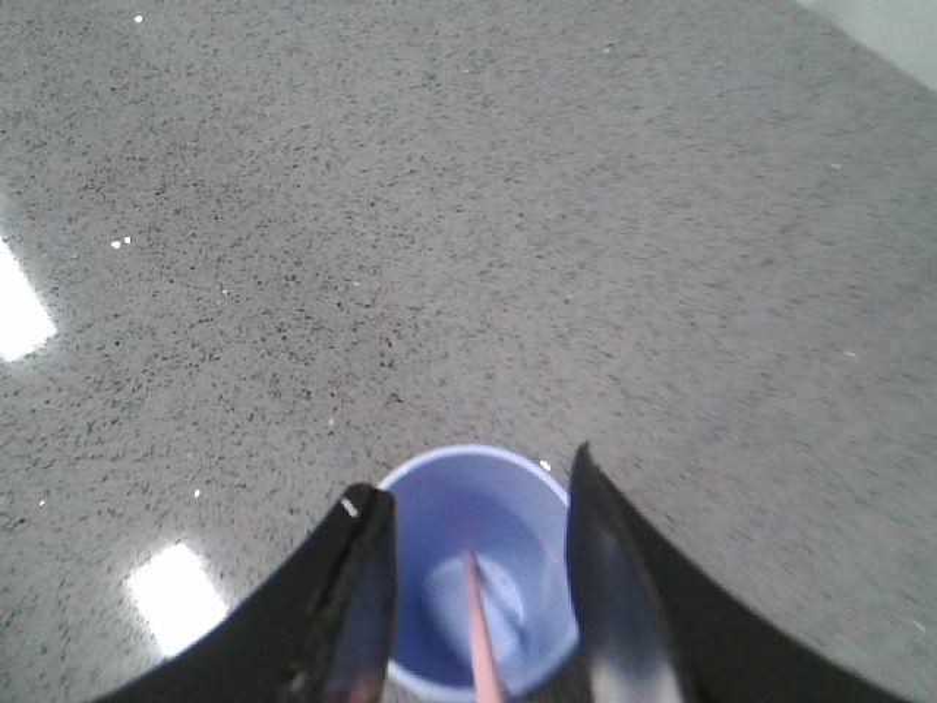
Is the pointing axis of your fingers within 0.04 metres of the blue cup? (yes/no)
no
What forward distance along the tool axis separates the fingertips from the blue cup? Answer in m. Tell me briefly.
Roughly 0.135 metres.
